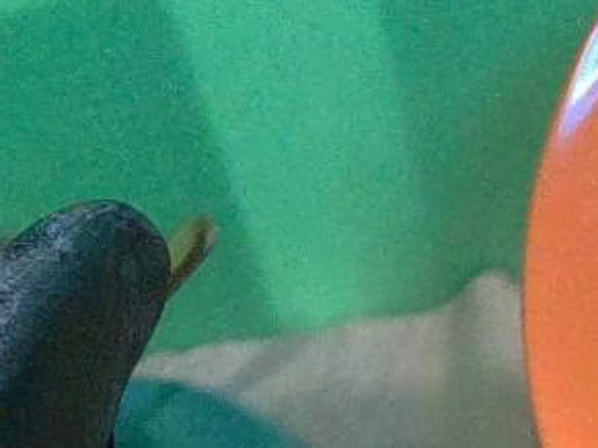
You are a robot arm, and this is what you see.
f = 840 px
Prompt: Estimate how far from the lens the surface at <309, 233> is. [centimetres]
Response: 37.7 centimetres

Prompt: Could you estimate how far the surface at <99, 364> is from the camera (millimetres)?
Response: 84 millimetres

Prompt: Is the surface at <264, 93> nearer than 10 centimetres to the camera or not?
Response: No

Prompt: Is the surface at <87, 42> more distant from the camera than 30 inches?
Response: No

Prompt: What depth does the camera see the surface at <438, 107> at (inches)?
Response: 13.6 inches

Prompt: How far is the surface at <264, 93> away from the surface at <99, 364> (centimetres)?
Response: 27.5 centimetres

